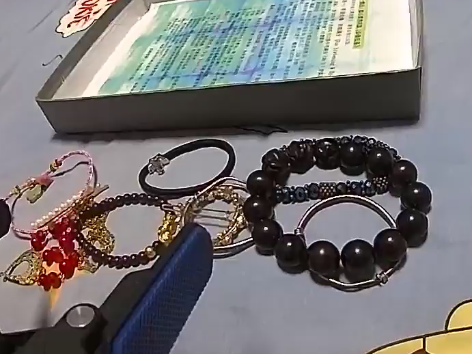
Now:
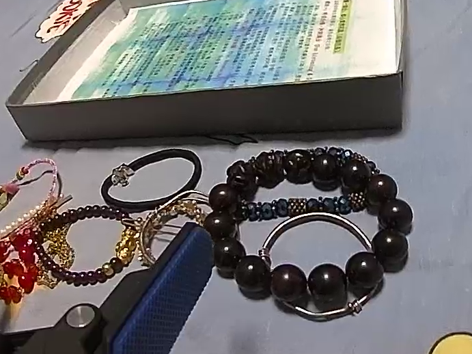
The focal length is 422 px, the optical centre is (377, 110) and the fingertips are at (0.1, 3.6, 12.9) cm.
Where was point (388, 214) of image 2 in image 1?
[410, 195]
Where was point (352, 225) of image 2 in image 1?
[377, 206]
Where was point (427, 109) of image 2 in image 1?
[443, 101]
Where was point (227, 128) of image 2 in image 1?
[257, 119]
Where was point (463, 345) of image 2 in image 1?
out of view
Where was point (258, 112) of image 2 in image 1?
[285, 104]
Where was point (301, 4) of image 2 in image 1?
[320, 0]
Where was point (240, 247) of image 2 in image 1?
[277, 227]
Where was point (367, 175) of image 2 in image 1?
[390, 161]
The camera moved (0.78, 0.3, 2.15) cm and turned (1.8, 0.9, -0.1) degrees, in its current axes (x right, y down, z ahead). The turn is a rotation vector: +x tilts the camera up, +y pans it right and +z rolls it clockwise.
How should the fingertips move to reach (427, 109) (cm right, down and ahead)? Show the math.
Match in image 1: (443, 101)
Lens distortion: small
Without the rotation = (443, 101) rotated by (-1.8, -0.9, 0.1) degrees = (436, 114)
Parallax in x = 436 - 427 = 9 px, too small to triangulate
Depth ~ 23.1 cm
Right of the camera = (x - centre x) * depth / focal length = (427 - 377) * 23.1 / 422 = 2.7 cm
Down from the camera = (y - centre y) * depth / focal length = (109 - 110) * 23.1 / 422 = -0.1 cm
From the fingertips = (right, down, depth) - fingertips = (2.7, -0.1, 23.1) - (0.1, 3.6, 12.9) = (2.6, -3.7, 10.2) cm
Between the fingers? no
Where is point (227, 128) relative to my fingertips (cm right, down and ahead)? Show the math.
Match in image 1: (257, 119)
Lens distortion: too large to triangulate
Depth ~ 22.3 cm
Right of the camera ~ -8.3 cm
Down from the camera ~ 1.0 cm
From the fingertips = (right, down, depth) - fingertips = (-8.3, 1.0, 22.3) - (0.1, 3.6, 12.9) = (-8.4, -2.6, 9.4) cm
Between the fingers? no
